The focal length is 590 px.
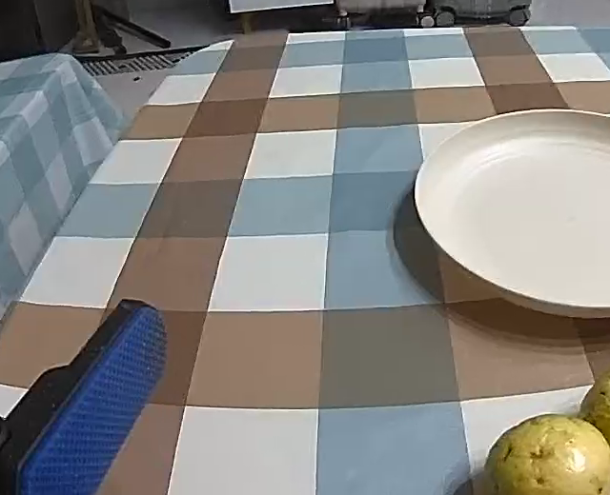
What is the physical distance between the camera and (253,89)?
0.535 metres

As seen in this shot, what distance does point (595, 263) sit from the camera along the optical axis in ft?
1.005

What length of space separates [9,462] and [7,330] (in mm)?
297

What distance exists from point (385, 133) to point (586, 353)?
0.244 meters

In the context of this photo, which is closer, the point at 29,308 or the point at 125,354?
the point at 125,354

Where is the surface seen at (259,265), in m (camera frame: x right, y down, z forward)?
(-0.027, 0.011, 0.353)

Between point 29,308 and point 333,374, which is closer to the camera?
point 333,374

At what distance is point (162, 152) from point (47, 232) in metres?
0.439

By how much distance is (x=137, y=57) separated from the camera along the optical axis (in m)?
1.876

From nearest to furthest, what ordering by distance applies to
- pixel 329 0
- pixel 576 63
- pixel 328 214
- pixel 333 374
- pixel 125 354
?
pixel 125 354 → pixel 333 374 → pixel 328 214 → pixel 576 63 → pixel 329 0

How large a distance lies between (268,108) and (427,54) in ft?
0.579

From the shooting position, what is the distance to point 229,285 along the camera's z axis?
34.4 cm

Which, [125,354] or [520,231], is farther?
[520,231]

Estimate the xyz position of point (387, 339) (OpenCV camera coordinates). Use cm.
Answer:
(4.1, 4.8, 29.8)

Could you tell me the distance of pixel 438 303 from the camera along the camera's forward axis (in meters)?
0.311

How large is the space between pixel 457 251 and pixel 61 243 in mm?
266

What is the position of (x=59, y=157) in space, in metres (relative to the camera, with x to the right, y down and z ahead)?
(-0.394, -0.126, 0.871)

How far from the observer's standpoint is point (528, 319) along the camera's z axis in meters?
0.291

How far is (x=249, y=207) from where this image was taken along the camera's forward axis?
0.398 meters

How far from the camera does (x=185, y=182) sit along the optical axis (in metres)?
0.431

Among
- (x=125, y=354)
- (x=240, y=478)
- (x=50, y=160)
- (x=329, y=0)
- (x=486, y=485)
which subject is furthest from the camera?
(x=329, y=0)

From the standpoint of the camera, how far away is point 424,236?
0.353 meters

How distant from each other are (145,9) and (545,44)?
79.01 inches
